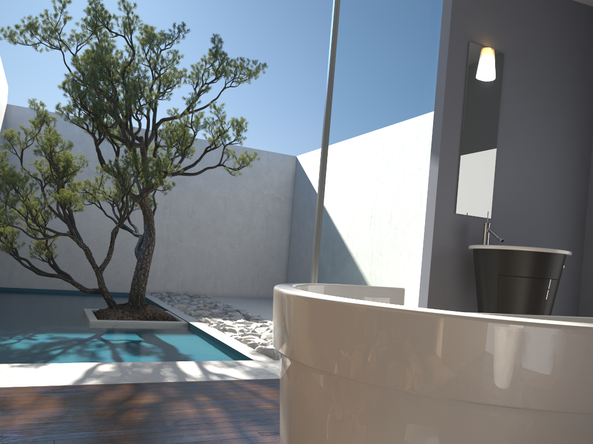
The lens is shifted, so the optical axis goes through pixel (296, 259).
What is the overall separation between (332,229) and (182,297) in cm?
523

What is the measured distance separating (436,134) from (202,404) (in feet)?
8.20

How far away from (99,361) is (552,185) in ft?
12.4

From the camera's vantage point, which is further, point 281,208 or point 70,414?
point 281,208

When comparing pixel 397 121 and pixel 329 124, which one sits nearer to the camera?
pixel 329 124

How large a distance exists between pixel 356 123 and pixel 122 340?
272 cm

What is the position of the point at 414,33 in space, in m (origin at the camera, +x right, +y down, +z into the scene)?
(0.86, -1.63, 3.70)

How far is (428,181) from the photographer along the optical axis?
12.4 feet

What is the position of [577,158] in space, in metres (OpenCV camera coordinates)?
(2.38, -0.85, 4.34)

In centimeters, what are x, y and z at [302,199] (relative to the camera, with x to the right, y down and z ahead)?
(11, -109, 943)

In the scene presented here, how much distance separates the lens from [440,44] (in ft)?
12.4

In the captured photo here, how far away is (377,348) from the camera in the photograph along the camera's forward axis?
85cm

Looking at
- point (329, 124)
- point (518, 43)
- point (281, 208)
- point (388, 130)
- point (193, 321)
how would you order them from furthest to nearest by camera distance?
point (281, 208) → point (193, 321) → point (518, 43) → point (388, 130) → point (329, 124)

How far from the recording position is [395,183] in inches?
145

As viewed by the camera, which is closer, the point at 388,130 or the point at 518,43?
the point at 388,130

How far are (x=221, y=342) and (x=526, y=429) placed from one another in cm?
393

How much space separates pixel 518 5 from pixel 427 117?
1.21 metres

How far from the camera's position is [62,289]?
26.5 feet

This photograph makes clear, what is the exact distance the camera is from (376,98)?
357 centimetres

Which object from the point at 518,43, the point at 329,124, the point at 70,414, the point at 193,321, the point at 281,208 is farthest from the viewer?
the point at 281,208

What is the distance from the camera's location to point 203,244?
9.06 m

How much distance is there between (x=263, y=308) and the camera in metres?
7.77

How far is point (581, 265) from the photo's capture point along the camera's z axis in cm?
442
